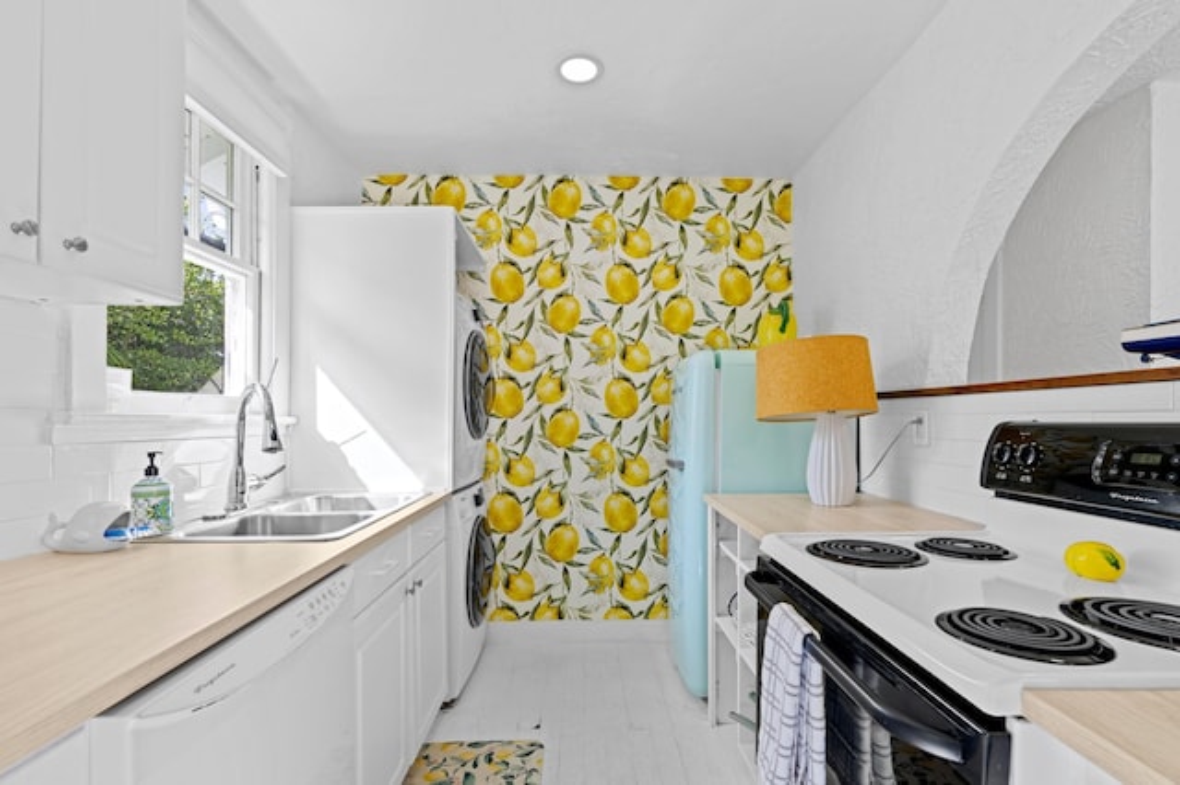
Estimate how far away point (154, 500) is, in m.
1.70
